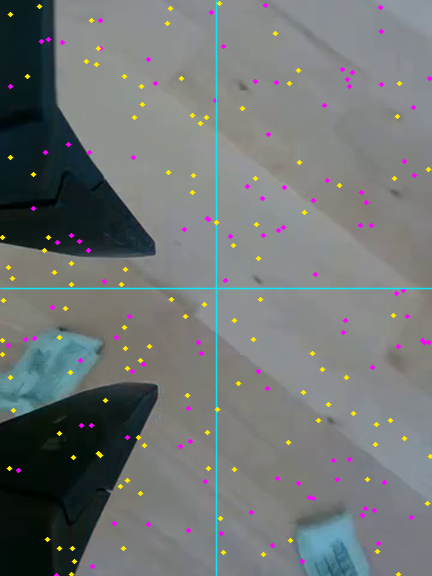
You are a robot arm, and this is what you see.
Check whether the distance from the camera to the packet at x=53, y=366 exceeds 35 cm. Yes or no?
No.
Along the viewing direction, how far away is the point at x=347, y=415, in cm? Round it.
Approx. 22 cm.
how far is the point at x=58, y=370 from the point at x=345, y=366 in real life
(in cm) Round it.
Approx. 16 cm.
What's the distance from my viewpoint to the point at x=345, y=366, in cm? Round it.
Approx. 22 cm.
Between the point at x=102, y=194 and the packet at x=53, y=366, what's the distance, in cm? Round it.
Approx. 16 cm.
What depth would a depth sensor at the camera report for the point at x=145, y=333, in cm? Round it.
Approx. 21 cm.
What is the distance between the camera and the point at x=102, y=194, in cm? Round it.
Approx. 7 cm.
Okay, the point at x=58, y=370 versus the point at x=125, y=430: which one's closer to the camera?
The point at x=125, y=430.
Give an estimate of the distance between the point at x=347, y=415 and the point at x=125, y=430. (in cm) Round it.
Approx. 17 cm.
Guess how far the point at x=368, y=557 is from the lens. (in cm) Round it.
Approx. 21 cm.
